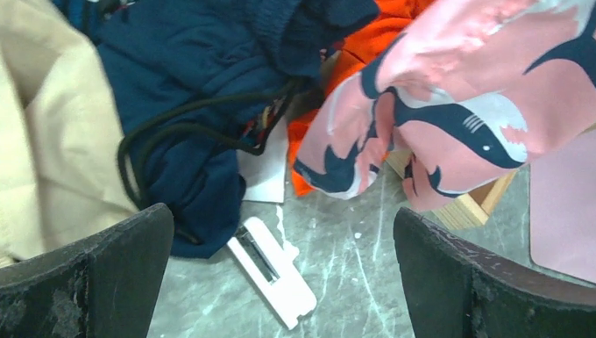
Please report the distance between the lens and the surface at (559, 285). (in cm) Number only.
7.6

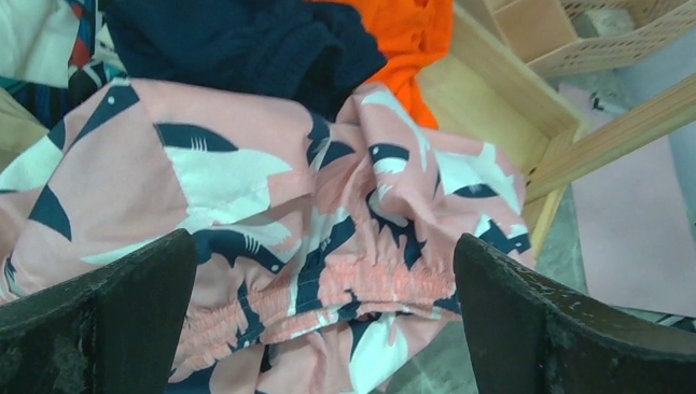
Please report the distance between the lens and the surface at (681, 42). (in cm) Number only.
69.4

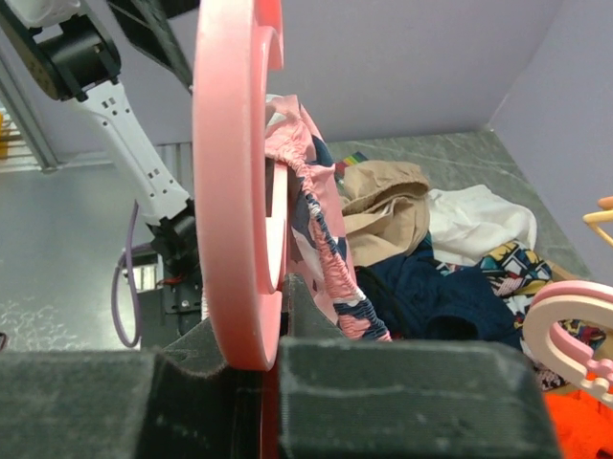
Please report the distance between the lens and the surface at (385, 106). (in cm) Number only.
92.4

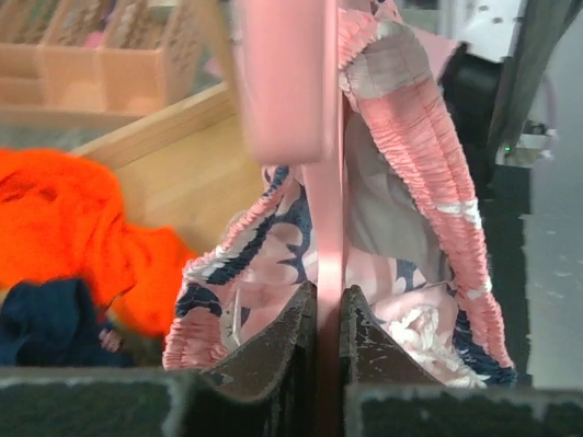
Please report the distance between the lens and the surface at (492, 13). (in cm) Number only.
43.6

